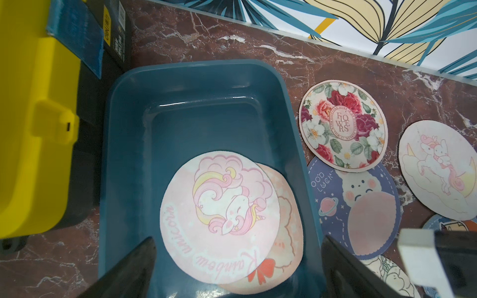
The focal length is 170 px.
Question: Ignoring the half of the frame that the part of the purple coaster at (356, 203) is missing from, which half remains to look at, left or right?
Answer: right

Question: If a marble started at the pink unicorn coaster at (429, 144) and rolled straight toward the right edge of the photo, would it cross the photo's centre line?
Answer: no

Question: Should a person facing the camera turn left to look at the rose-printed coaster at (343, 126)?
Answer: yes

